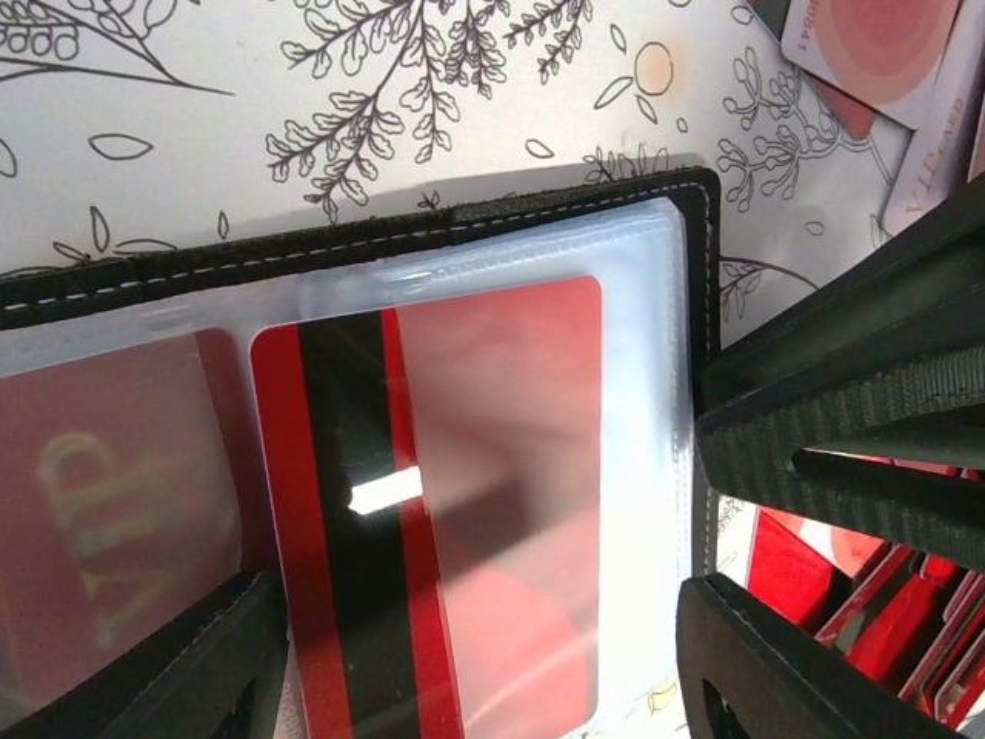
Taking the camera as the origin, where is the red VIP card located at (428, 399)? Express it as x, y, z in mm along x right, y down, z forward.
(-6, 5, 101)

